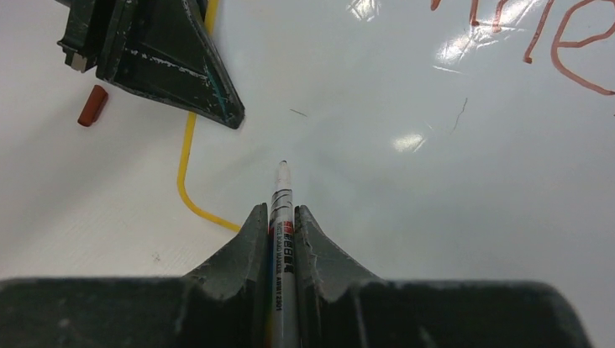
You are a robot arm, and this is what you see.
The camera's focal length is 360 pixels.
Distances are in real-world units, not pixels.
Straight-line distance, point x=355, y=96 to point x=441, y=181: 0.080 metres.
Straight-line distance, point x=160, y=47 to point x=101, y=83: 0.197 metres.
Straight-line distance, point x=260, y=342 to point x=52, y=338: 0.070 metres.
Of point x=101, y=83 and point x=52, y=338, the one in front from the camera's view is point x=52, y=338.
